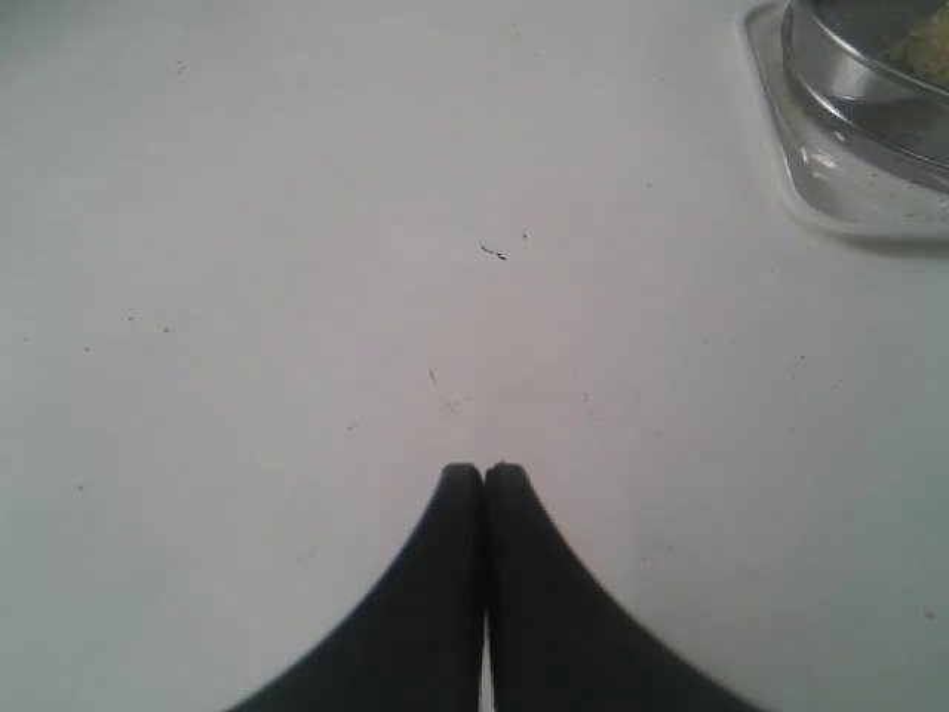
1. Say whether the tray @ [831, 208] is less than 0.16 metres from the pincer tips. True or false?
False.
